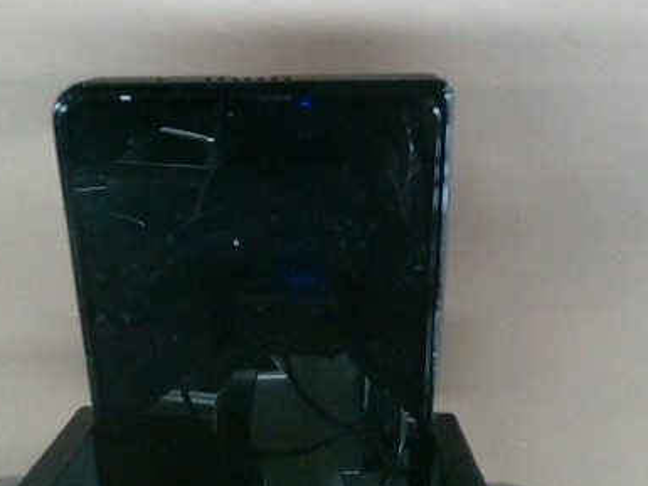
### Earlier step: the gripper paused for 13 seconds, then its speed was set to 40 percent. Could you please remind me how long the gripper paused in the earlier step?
13 seconds

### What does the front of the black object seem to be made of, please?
It seems to be made of shiny plastic or glass.

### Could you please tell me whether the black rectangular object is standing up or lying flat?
It is standing upright.

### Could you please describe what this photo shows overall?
A glossy black rectangular object with rounded corners stands on a dark base in front of a plain, pale pinkish-beige background. Its shiny front has reflections on it, including what look like cables near the bottom, and a small blue light shows near the top.

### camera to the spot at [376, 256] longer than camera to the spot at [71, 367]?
No.

